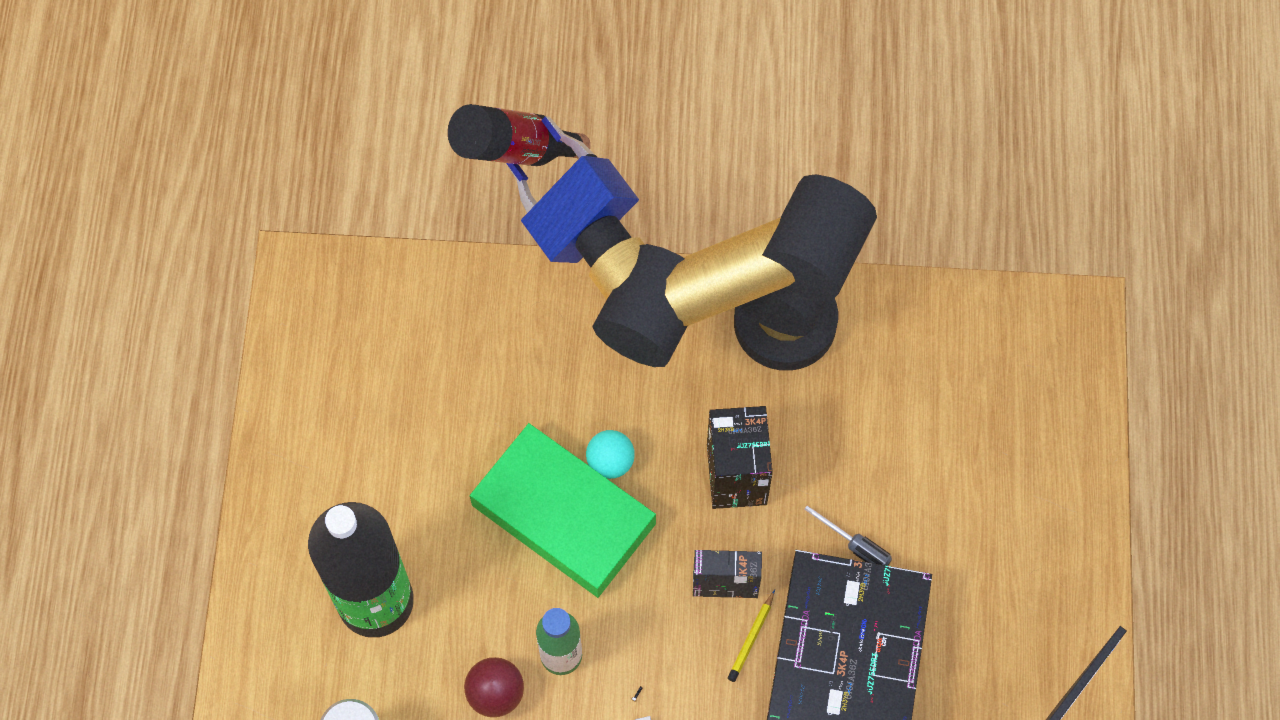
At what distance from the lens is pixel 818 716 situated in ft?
7.857

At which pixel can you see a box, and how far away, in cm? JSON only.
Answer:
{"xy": [727, 573], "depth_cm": 241.9}

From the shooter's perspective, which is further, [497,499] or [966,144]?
[966,144]

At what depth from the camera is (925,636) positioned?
2.488 metres

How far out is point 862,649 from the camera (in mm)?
2422

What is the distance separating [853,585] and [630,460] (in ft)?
0.969

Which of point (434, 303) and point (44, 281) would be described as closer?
point (434, 303)

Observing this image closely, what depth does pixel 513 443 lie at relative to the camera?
8.299ft

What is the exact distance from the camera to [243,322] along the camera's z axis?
335.3 cm

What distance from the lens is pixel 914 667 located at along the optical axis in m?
2.415

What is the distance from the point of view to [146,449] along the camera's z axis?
3277 millimetres

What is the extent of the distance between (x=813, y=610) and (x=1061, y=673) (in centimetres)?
29.5

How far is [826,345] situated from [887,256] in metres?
0.834

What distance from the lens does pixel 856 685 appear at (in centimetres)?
240.7

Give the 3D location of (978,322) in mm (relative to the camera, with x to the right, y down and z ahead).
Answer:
(408, -45, 2629)

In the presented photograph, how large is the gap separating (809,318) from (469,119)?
440 millimetres

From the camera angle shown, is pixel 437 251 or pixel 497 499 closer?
pixel 497 499

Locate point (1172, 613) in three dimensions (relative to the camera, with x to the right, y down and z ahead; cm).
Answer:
(77.6, 37.0, 318.1)
